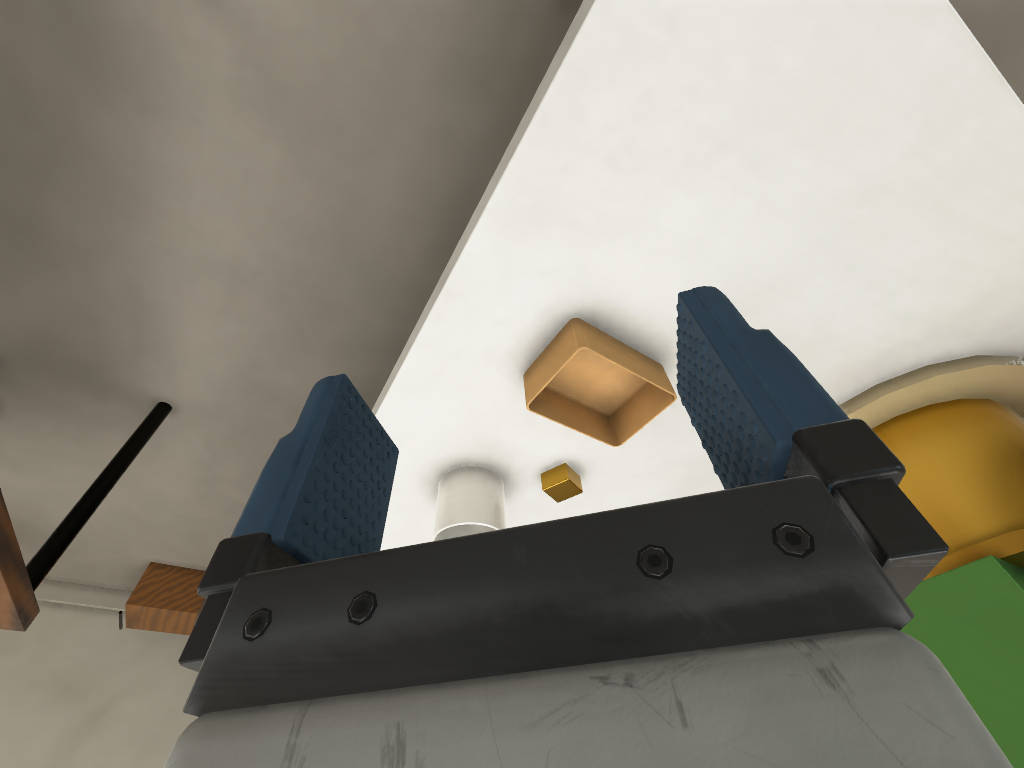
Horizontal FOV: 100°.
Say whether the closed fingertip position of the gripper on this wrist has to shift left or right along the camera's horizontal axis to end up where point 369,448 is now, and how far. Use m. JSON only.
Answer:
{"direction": "left", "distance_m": 0.045}

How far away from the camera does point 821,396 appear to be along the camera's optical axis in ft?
0.26

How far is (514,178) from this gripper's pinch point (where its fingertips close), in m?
0.32

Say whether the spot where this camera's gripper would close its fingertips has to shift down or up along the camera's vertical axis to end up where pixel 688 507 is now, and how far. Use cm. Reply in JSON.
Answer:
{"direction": "down", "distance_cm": 1.9}

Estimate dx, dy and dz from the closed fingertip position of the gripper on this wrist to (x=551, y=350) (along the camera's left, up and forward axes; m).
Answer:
(-0.044, 0.038, 0.368)

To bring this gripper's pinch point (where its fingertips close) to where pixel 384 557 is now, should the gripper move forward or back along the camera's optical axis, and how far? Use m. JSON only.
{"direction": "back", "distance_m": 0.062}

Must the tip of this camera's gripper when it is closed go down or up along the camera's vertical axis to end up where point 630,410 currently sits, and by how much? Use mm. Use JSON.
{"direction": "down", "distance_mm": 36}

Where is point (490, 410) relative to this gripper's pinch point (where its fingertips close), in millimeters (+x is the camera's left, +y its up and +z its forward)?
(32, -37, 458)

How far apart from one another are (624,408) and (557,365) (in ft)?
0.51

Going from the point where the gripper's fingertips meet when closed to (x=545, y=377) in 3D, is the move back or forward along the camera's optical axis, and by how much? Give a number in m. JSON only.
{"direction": "forward", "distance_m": 0.354}

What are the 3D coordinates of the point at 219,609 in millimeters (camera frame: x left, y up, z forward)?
(54, -41, 79)

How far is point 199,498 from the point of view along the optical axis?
1958 millimetres

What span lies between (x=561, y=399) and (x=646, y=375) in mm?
119

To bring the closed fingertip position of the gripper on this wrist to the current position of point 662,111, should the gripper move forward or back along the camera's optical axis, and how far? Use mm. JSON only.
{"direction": "forward", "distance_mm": 228}

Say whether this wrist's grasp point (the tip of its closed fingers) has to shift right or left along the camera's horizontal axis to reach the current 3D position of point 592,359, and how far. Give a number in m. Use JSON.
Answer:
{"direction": "right", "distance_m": 0.098}

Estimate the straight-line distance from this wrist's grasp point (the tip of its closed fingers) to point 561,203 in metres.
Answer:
0.33

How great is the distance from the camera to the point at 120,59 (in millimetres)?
902

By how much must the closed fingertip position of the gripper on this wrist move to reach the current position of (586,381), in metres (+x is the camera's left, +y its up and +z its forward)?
(-0.095, 0.003, 0.426)

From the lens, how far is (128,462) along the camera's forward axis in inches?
54.37
